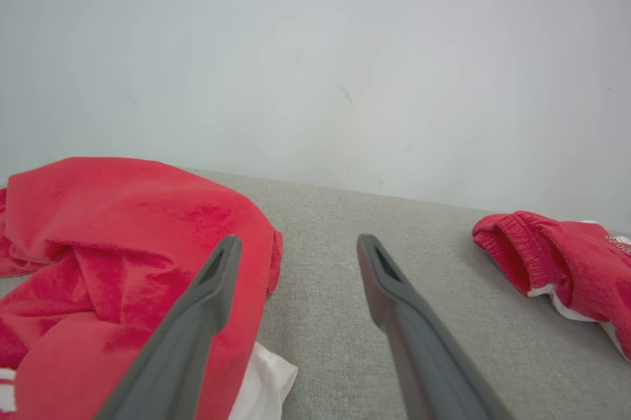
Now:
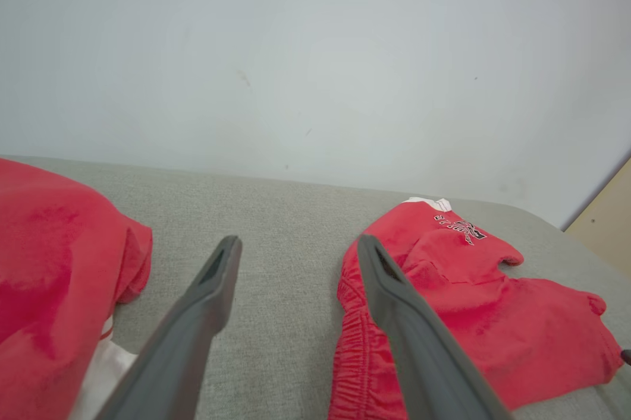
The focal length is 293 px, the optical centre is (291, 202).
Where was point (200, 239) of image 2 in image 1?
[318, 248]
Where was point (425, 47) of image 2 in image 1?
[547, 54]
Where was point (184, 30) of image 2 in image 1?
[293, 50]
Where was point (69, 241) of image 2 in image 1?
[221, 238]
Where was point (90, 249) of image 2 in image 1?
[243, 246]
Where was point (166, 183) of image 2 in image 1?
[279, 191]
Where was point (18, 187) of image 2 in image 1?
[180, 186]
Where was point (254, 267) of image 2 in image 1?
hidden
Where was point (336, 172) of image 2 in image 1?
[434, 190]
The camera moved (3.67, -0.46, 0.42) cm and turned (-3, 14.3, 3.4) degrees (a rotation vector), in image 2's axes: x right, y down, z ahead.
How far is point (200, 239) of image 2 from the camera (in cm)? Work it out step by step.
In image 1: (318, 248)
Lens distortion: small
Without the rotation = (318, 248) rotated by (3, -14.3, -3.4) degrees = (247, 233)
Shift in x = 247 - 200 = 47 px
Pixels from centre = 247 - 291 = -44 px
Depth = (focal length × move right - pixels from centre × move ahead) / shift = (293 × 3.67 - (-44) × 0.42) / 47 = (1075.31 - (-18.48)) / 47 = 1093.79 / 47 = 23.3 cm
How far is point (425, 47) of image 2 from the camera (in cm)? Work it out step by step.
In image 1: (547, 54)
Lens distortion: too large to triangulate
Estimated depth ≈ 57.9 cm
